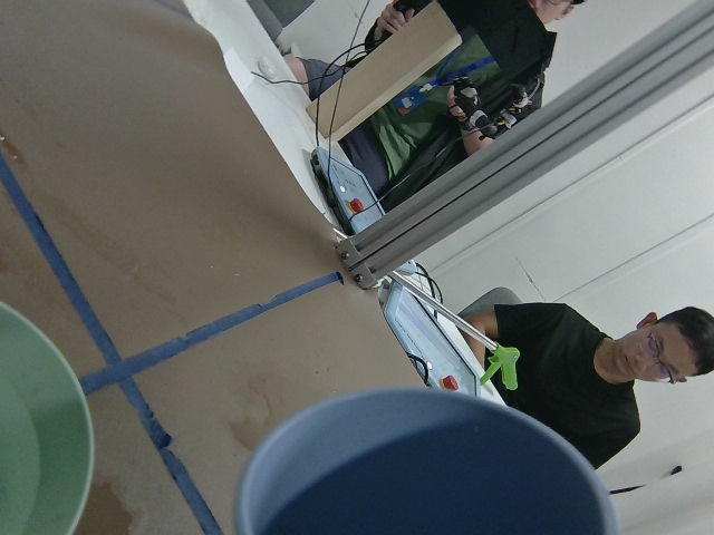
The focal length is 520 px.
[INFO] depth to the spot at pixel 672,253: 228.2 centimetres
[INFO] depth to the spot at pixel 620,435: 148.1 centimetres
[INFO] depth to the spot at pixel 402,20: 137.3 centimetres
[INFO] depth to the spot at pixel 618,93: 51.7 centimetres
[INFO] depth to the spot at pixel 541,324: 154.6 centimetres
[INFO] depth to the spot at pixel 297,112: 122.9 centimetres
